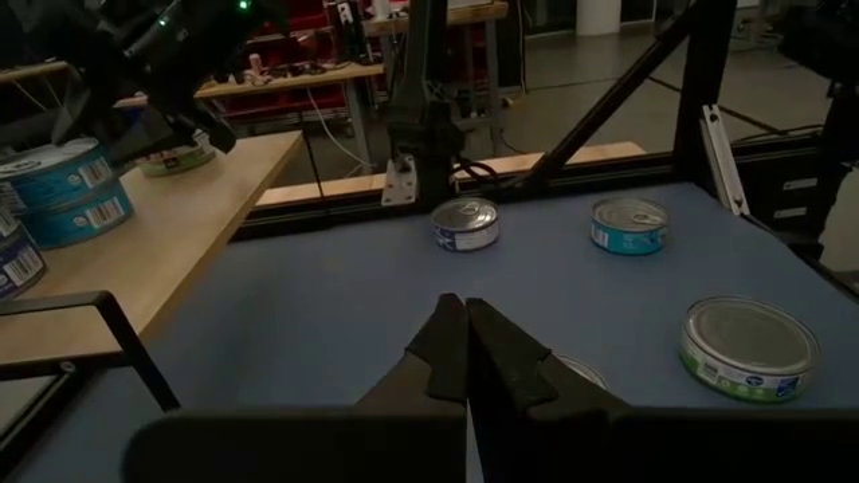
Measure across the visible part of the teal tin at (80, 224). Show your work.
Actual size ~ 3.1 cm
Edge pixels: (73, 203), (86, 240)
Apparent size = sqrt((86 - 73)**2 + (240 - 203)**2) = 39 px
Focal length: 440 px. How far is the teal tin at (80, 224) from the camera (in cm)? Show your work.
Depth = focal length * actual size / apparent size = 440 * 3.1 / 39 = 35.0 cm
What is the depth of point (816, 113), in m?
2.882
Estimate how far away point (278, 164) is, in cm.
47.4
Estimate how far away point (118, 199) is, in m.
0.380
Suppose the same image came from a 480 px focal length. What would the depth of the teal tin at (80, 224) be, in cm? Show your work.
Depth = focal length * actual size / apparent size = 480 * 3.1 / 39 = 38.2 cm
